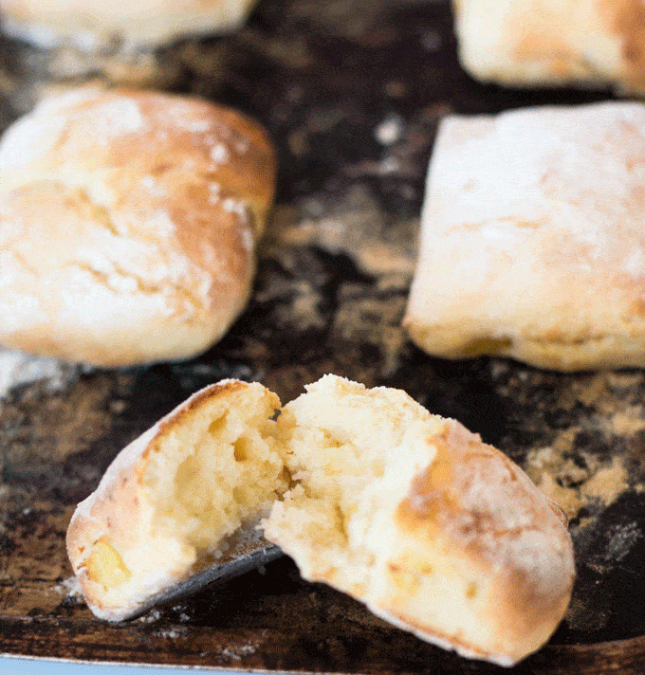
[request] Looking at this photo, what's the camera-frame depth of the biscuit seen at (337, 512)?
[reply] around 8.9 inches
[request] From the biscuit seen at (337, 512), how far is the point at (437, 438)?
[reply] around 1.1 inches
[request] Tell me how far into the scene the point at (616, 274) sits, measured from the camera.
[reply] around 10.2 inches
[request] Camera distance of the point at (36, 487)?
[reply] around 10.6 inches
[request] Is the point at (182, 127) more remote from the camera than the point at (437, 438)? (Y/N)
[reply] Y
